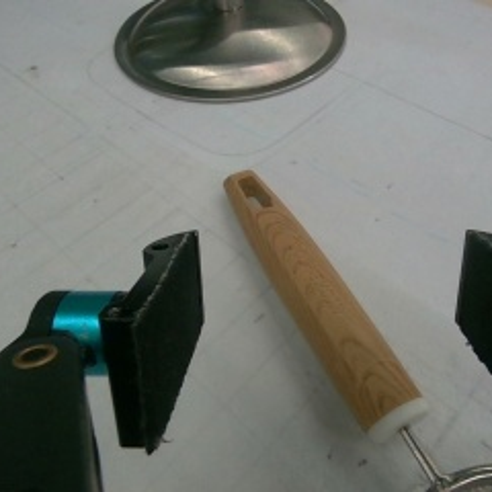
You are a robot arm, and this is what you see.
The real width of the long light wooden handle @ (374,384) is roughly two centimetres.
The long light wooden handle @ (374,384) is at a depth of thirteen centimetres.
